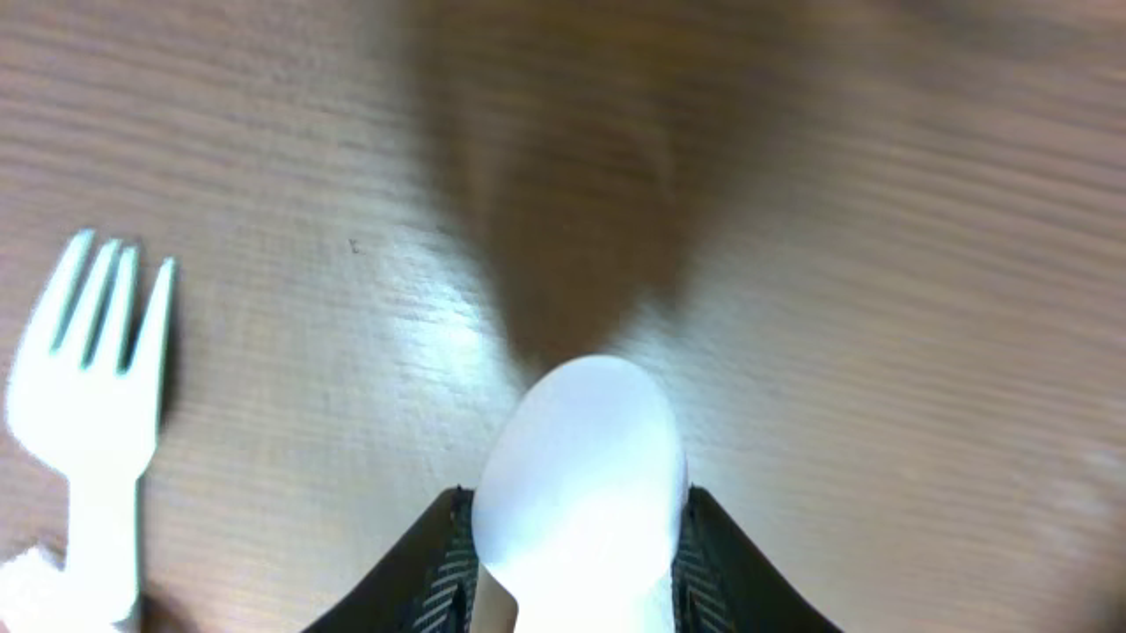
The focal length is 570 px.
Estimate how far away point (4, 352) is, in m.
0.125
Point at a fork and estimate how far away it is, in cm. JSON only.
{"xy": [83, 392], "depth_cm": 11.4}
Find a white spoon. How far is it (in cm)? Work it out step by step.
Position in the image: (584, 480)
Edges: (475, 494), (685, 494)
Apparent size = 685 - 475 = 210 px
Actual size: about 3.1 cm
Distance = focal length * actual size / apparent size = 570 * 3.1 / 210 = 8.4 cm
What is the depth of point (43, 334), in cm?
11.2
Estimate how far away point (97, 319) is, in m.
0.113
